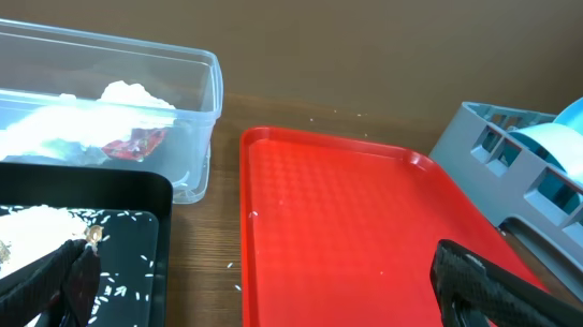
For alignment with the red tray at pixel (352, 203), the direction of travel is right.
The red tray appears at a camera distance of 16.2 inches.
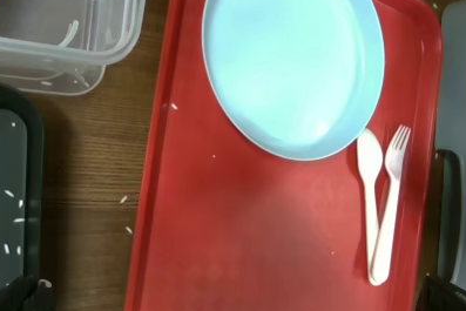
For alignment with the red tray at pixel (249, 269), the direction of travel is right.
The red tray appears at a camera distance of 12.6 inches.
